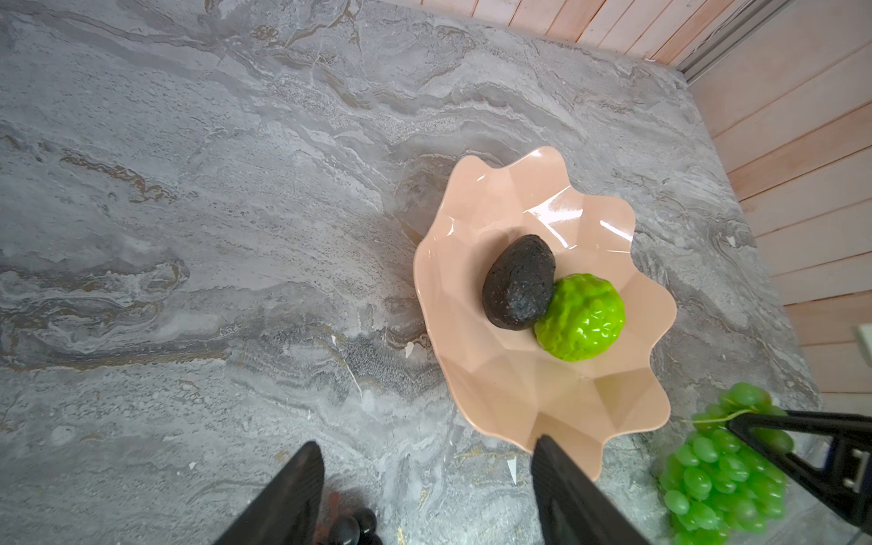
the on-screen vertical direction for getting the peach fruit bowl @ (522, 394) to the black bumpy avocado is up
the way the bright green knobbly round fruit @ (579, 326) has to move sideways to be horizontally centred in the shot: left.
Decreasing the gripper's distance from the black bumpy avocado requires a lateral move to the right.
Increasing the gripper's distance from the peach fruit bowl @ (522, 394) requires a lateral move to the left.
